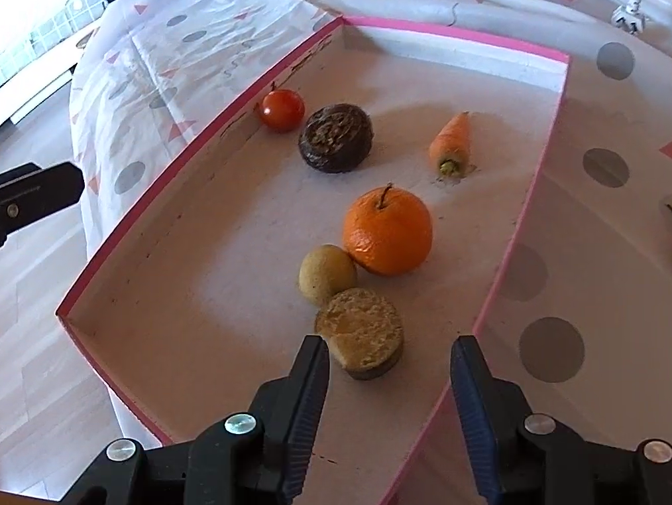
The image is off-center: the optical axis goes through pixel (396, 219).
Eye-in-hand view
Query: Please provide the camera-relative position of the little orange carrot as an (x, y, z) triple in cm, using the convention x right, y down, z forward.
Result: 3.2, -4.5, 20.5
